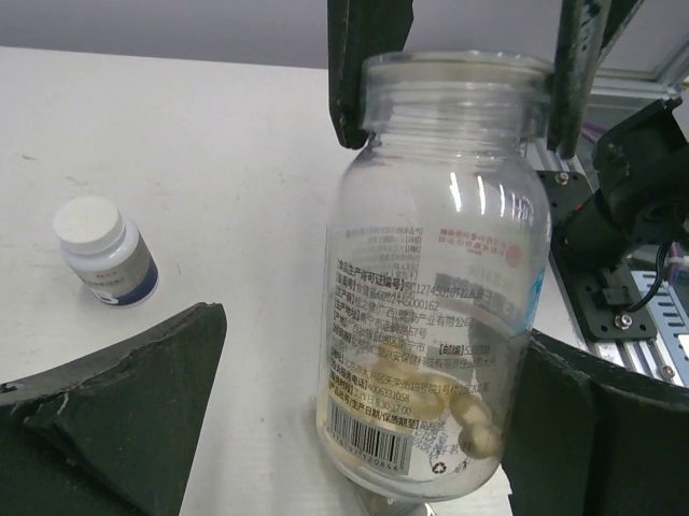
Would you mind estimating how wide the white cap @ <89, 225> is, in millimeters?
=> 37
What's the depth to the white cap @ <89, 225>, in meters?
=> 0.268
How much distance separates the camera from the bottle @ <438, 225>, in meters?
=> 0.074
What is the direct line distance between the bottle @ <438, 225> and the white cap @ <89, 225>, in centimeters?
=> 26.5
